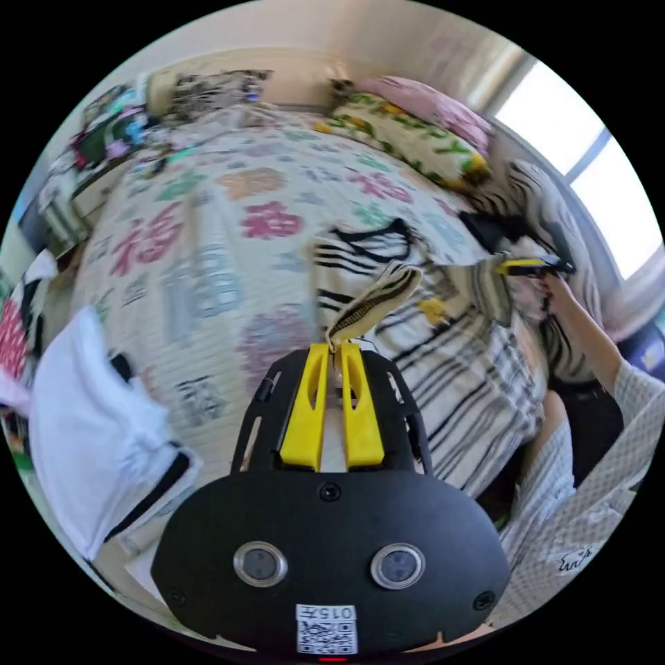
Operator: What is the true 3D distance from pixel (193, 332) to pixel (295, 485), in millimetres?
Robot: approx. 241 mm
Operator: Pixel (193, 332) or pixel (197, 443), which one's closer?
Robot: pixel (197, 443)
Operator: How far is pixel (206, 373) from me, looking through this camera, in millimetres?
Robot: approx. 201 mm
Operator: Hey, which is nearer the camera, pixel (501, 355) or pixel (483, 212)?
Robot: pixel (501, 355)
Operator: Depth order question: does pixel (239, 303) come after pixel (295, 485) going away from the camera?
Robot: yes
